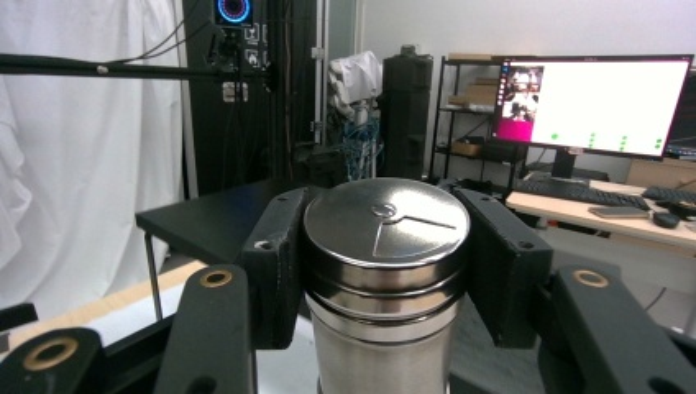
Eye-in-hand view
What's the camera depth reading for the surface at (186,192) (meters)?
approx. 2.01 metres
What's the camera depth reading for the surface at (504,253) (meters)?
approx. 0.07 metres
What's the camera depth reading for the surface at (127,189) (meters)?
approx. 1.68 metres
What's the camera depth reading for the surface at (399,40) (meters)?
approx. 3.30 metres
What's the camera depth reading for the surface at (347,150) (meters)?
approx. 2.40 metres
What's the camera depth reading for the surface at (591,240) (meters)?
approx. 1.52 metres
